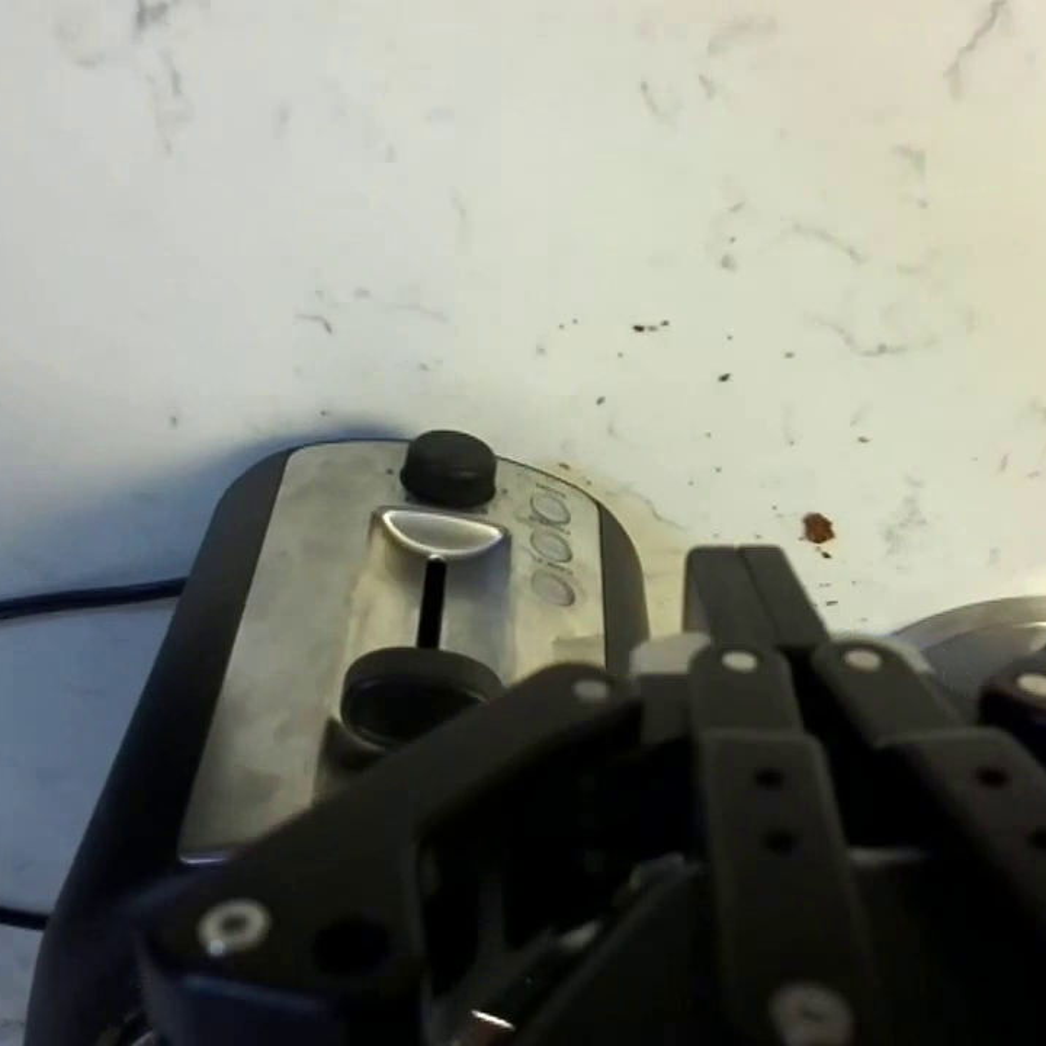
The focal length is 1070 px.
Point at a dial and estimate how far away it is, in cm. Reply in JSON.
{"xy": [451, 469], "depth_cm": 31.5}
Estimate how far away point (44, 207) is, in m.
0.324
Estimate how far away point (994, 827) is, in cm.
9.1
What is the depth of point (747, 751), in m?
0.103
